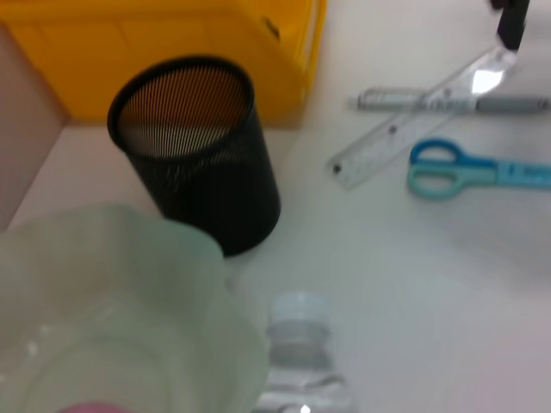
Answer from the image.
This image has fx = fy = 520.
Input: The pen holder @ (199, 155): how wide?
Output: ~7.5 centimetres
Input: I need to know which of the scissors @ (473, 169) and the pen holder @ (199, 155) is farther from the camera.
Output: The scissors
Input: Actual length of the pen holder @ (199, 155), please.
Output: ~12.7 centimetres
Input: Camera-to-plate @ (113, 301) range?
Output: ~33.1 centimetres
